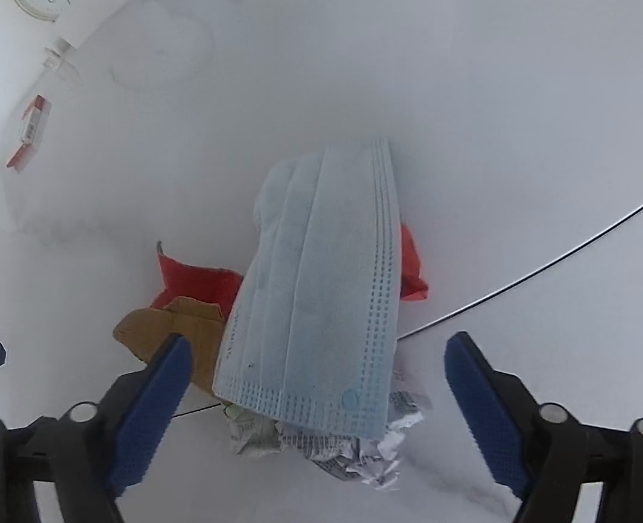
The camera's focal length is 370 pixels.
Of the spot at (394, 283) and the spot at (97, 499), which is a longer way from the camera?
The spot at (394, 283) lies farther out.

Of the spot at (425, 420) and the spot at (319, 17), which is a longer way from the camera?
The spot at (319, 17) lies farther out.

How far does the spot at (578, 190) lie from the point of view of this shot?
That's 15.9 cm.

